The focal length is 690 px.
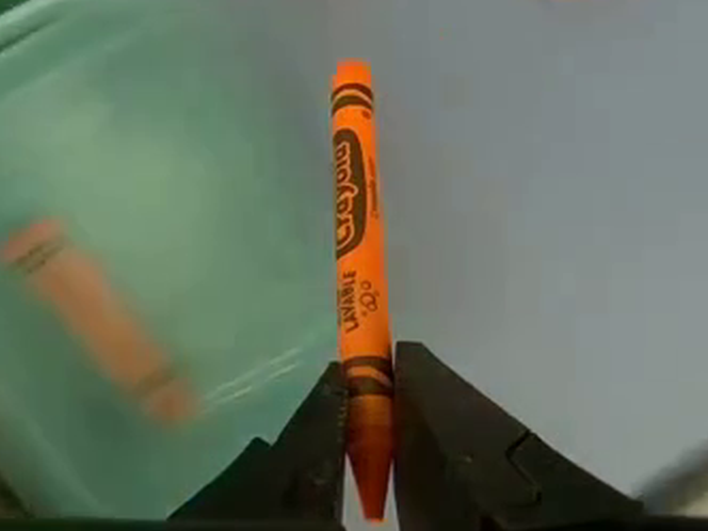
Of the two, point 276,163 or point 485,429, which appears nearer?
point 485,429

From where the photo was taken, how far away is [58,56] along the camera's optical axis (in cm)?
20.8

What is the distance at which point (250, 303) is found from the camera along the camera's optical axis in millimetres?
250

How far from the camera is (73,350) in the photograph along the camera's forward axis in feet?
0.793

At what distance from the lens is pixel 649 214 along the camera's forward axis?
271 millimetres

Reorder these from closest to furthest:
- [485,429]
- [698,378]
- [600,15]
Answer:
[485,429] → [600,15] → [698,378]

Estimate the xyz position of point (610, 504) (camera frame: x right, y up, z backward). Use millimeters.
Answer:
(22, -21, -63)

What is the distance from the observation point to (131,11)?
0.685 ft

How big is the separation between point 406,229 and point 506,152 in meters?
0.044

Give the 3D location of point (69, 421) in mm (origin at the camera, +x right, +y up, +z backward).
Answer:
(-102, -56, -237)

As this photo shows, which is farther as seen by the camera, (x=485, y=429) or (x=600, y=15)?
(x=600, y=15)

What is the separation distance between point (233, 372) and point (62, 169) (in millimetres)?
97

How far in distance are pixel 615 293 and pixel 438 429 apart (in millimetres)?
224

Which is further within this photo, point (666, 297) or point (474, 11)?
point (666, 297)

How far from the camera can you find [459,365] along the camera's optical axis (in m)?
0.281

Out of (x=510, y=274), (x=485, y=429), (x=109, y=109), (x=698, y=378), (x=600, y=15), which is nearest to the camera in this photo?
(x=485, y=429)

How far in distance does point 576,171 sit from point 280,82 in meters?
0.112

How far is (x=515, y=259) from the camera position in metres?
0.267

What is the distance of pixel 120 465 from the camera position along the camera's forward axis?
0.249 metres

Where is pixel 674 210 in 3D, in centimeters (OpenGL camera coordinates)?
(11.8, 2.1, -27.2)

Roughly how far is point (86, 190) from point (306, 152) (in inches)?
2.98

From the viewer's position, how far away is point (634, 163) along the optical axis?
261 millimetres

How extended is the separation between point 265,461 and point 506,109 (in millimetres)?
201
